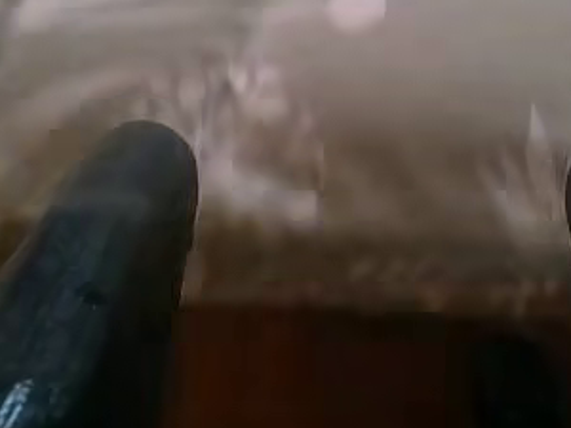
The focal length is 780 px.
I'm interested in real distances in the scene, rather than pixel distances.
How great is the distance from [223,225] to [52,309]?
0.246 meters

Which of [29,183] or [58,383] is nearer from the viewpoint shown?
[58,383]

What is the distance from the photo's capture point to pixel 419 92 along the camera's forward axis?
280 millimetres

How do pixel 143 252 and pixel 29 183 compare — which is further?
pixel 29 183

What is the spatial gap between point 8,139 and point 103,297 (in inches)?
10.39

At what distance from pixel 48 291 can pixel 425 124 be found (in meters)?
0.231

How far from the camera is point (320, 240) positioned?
308mm

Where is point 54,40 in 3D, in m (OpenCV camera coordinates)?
(-0.091, -0.068, 0.300)

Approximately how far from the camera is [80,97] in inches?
11.85

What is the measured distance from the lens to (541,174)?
0.279 metres

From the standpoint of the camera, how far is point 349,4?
285 millimetres

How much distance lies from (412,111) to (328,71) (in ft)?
0.115

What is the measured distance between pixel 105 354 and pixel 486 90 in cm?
23.7

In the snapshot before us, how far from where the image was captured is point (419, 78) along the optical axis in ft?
0.919

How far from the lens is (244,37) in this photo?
0.960ft

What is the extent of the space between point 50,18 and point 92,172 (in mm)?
236

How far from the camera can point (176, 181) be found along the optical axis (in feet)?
0.307

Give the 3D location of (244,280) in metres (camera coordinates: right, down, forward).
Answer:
(-0.018, 0.028, 0.341)

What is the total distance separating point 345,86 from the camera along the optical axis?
11.23 inches

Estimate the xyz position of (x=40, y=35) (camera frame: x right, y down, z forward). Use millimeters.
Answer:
(-96, -70, 300)
